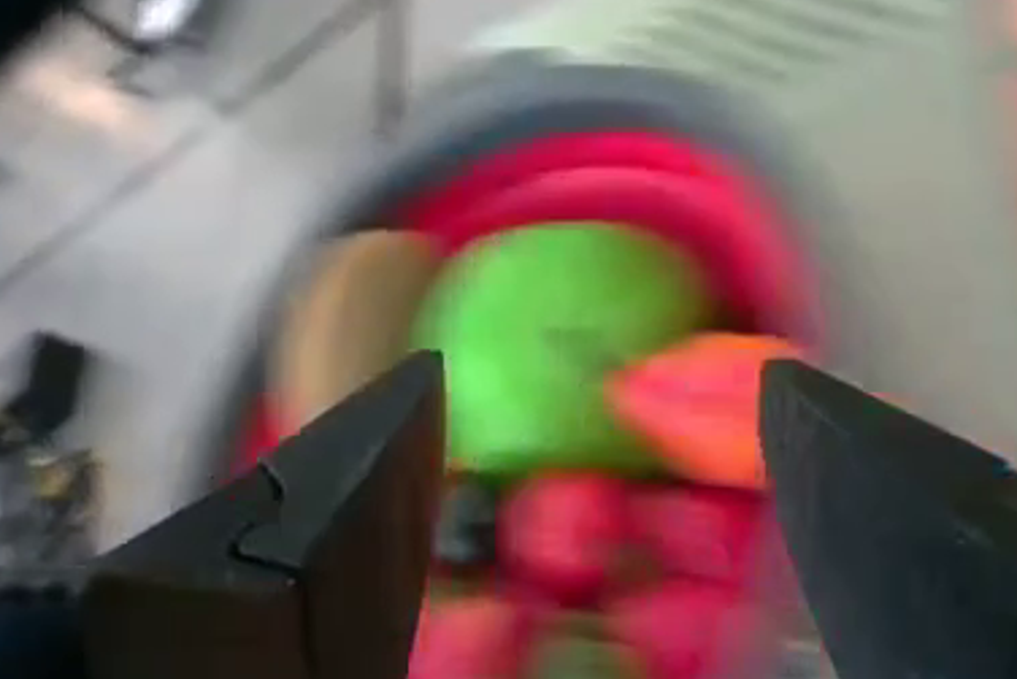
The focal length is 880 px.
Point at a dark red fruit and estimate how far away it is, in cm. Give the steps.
Position in the image: (561, 526)
Endpoints: (551, 598), (572, 475)
Size in pixels = sqrt((572 - 551)**2 + (598 - 475)**2) = 125 px
True size ~ 2.5 cm
Distance = focal length * true size / size in pixels = 880 * 2.5 / 125 = 17.6 cm
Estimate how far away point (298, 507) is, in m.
0.068
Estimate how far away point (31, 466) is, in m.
2.642
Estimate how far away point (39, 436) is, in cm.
271.9
